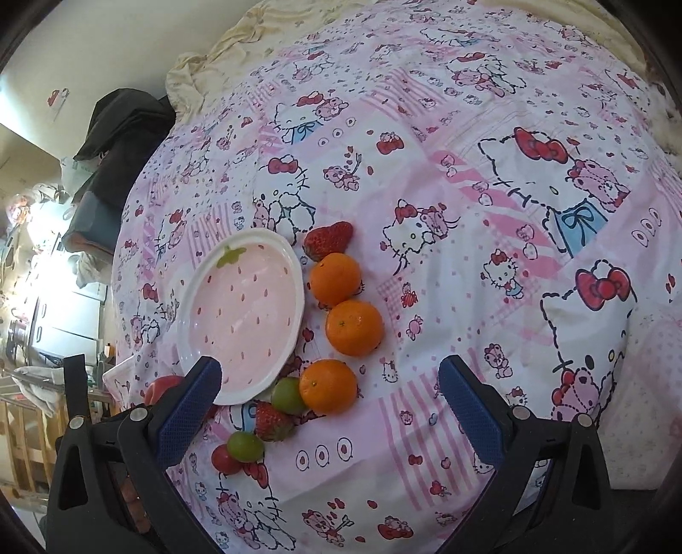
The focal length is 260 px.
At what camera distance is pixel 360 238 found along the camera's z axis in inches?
9.32

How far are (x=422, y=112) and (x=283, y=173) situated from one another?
18.3 cm

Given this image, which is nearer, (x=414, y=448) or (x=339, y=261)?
(x=414, y=448)

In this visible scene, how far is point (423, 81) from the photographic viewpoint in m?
0.246

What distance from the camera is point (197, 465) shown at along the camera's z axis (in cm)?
21.2

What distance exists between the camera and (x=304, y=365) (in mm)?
222

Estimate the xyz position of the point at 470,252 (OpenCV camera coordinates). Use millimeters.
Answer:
(104, -24, 176)

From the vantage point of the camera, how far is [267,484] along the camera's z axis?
0.183m

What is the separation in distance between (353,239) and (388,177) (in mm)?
71

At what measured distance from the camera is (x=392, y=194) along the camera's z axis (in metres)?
0.228

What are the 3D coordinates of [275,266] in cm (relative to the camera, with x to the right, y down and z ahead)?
(-6.0, -1.8, 28.3)

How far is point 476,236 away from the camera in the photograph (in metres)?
0.175

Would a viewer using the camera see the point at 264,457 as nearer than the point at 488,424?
No

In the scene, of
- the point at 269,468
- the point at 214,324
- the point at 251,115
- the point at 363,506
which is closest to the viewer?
the point at 363,506

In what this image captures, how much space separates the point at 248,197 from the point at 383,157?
19.6 cm

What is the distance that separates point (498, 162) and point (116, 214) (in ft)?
2.744

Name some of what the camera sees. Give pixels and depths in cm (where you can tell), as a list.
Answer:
- cream blanket (239,38)
- small red fruit (224,460): 19.4 cm

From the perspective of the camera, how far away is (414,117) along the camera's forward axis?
0.237m
